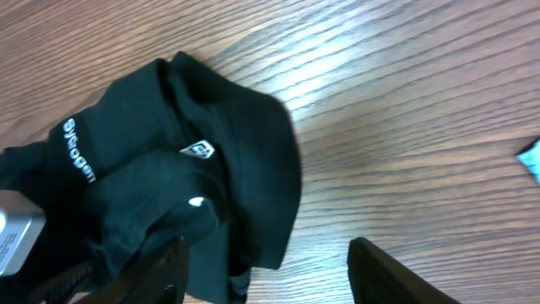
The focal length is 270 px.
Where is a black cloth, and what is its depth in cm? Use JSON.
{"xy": [111, 181], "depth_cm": 22.1}
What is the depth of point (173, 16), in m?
0.223
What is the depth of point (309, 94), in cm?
21.1
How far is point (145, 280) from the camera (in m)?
0.065
